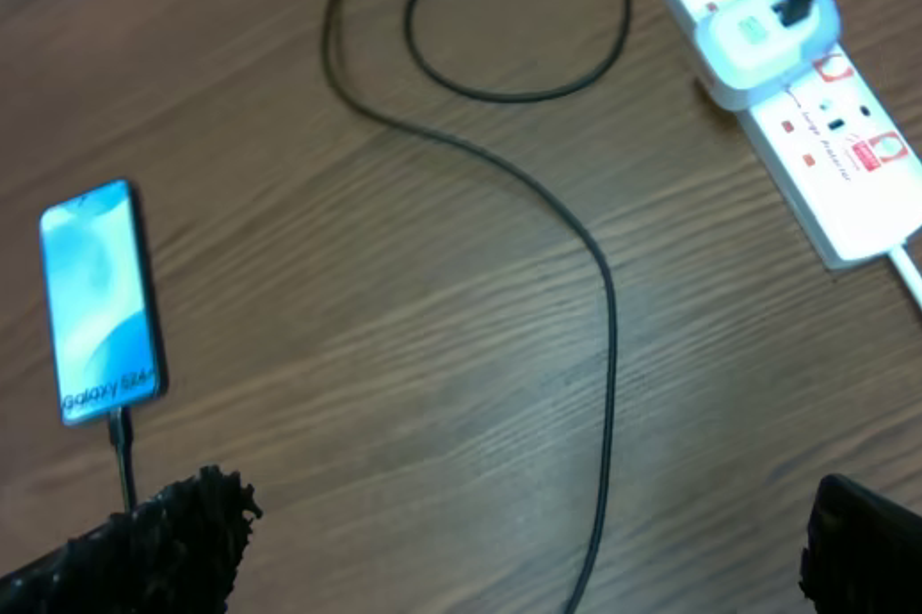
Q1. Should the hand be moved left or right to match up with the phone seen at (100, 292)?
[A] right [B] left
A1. B

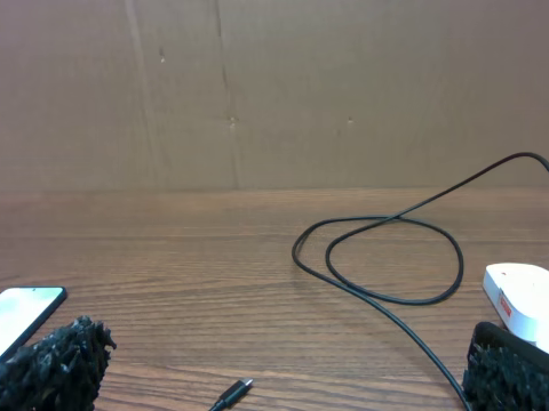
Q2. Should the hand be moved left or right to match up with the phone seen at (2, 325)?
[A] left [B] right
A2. A

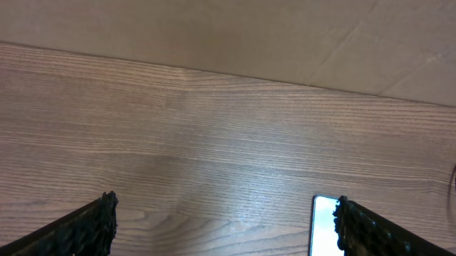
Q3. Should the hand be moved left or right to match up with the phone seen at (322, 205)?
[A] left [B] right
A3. B

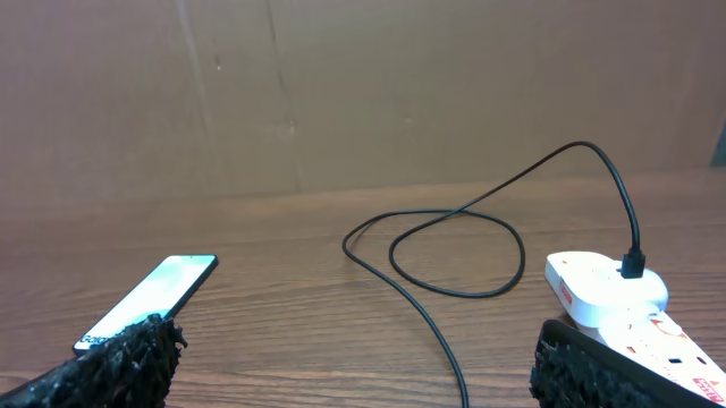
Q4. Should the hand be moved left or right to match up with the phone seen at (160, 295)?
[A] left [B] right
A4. A

